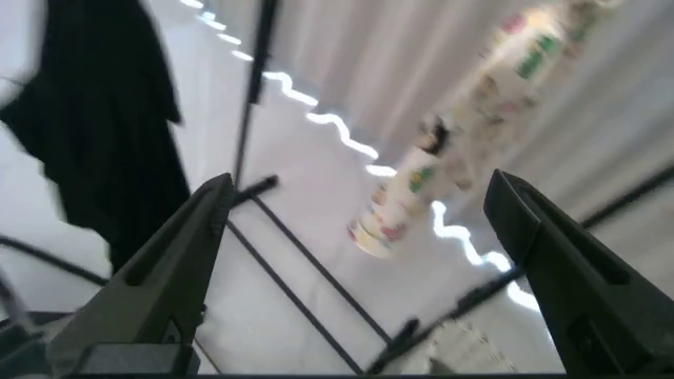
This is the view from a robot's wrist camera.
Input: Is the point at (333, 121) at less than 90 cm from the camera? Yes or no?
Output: No
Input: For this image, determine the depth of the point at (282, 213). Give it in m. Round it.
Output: 1.27 m
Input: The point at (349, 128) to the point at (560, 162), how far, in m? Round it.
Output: 0.88 m
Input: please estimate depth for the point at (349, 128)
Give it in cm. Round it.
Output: 163 cm
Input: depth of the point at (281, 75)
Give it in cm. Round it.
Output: 174 cm
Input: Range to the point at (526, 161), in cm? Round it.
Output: 115 cm
